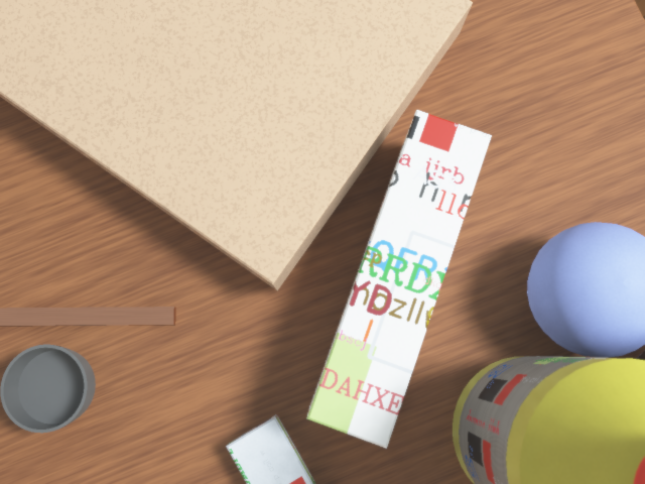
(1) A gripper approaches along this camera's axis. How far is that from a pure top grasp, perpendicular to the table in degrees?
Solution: 9°.
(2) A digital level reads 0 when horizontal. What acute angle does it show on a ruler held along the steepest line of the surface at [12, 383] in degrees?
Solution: 84°.
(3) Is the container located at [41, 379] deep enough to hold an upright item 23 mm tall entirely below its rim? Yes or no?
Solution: No.
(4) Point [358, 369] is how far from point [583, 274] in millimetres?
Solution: 95 mm.
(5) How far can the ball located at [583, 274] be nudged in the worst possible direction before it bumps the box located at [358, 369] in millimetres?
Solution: 37 mm.
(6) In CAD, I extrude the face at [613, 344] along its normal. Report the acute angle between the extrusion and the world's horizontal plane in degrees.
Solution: 34°.
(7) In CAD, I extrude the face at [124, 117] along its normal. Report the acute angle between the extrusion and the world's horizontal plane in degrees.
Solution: 90°.
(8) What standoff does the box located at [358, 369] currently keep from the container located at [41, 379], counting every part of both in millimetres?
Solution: 95 mm.
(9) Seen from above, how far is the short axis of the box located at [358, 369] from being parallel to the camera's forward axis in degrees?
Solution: 70°.
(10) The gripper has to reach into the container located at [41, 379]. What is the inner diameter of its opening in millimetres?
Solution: 35 mm.
